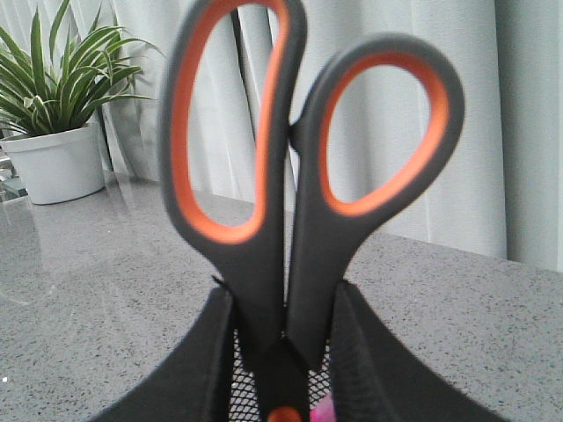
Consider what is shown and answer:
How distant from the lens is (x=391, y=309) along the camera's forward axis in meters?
0.346

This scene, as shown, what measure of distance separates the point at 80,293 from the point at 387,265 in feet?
1.034

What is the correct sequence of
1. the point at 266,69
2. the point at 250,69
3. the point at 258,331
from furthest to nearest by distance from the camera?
1. the point at 250,69
2. the point at 266,69
3. the point at 258,331

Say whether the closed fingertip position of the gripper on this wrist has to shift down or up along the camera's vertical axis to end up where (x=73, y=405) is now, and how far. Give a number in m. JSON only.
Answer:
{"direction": "down", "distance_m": 0.103}

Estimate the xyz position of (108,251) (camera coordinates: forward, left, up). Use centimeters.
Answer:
(55.9, 22.7, -6.3)

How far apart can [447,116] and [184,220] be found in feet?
0.250

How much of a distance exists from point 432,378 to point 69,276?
506 mm

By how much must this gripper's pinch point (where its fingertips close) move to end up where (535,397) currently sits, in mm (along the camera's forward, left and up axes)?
(126, -140, -78)

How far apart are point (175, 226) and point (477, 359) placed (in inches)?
9.63

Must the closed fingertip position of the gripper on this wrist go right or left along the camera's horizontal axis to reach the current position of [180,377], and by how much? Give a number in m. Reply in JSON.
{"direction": "left", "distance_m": 0.018}

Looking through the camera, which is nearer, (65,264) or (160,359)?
(160,359)

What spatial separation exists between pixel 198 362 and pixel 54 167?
84.9 centimetres

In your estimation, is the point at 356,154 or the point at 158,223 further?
the point at 158,223

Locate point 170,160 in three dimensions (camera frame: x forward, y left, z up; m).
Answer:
(0.113, 0.030, 0.011)

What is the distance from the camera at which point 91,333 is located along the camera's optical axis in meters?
0.370

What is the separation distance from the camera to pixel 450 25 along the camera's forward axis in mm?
366

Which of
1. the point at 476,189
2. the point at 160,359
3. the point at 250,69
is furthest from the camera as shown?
the point at 250,69

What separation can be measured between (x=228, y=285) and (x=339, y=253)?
0.031 meters

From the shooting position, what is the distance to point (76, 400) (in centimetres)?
29.1

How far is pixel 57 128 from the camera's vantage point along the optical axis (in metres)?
0.824

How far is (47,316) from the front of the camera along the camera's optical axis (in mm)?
409

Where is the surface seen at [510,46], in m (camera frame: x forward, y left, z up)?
(0.374, -0.194, 0.134)

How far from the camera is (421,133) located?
0.440 metres

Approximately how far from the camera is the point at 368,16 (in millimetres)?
478

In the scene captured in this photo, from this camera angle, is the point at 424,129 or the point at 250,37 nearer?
the point at 424,129

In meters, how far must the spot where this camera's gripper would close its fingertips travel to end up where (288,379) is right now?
0.017

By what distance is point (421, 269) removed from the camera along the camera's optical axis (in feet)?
1.324
